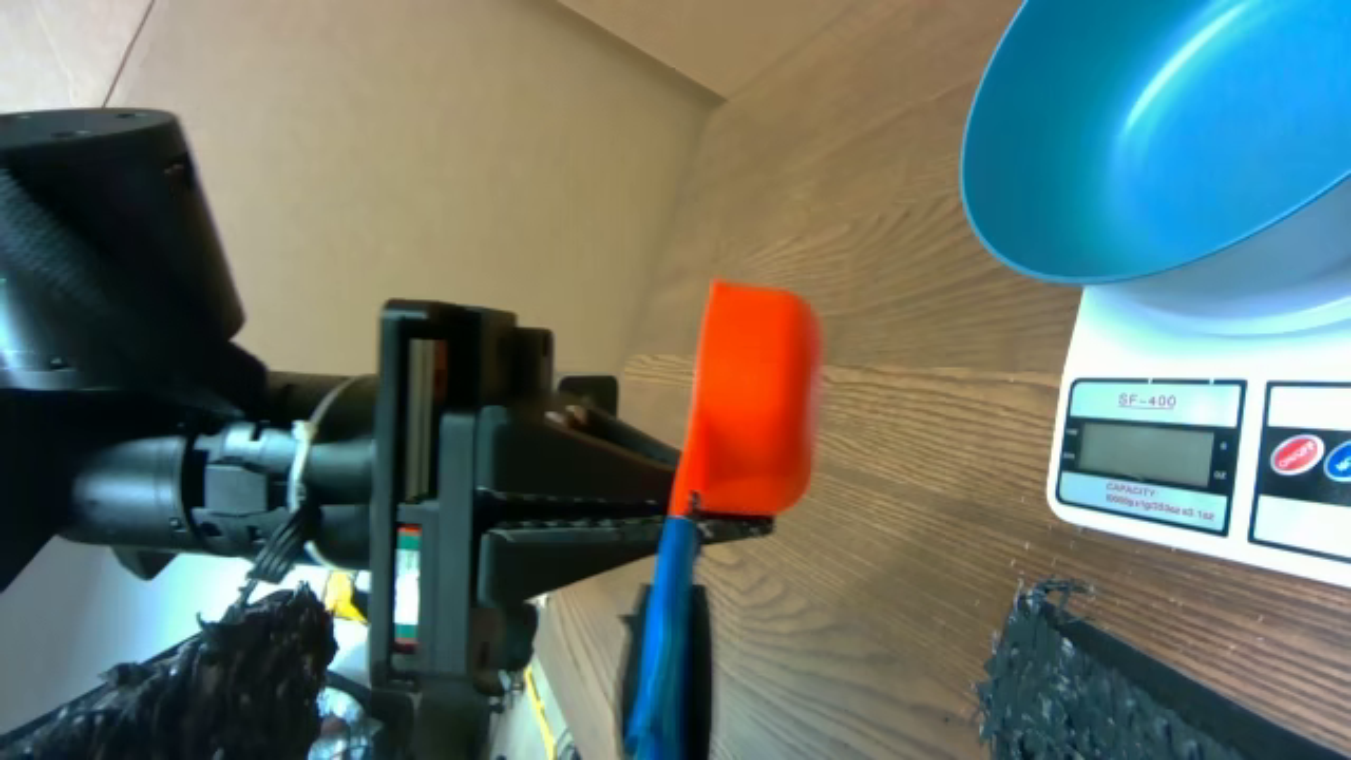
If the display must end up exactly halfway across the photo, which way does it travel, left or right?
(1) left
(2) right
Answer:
(1)
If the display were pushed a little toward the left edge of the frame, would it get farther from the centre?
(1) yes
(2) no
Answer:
(2)
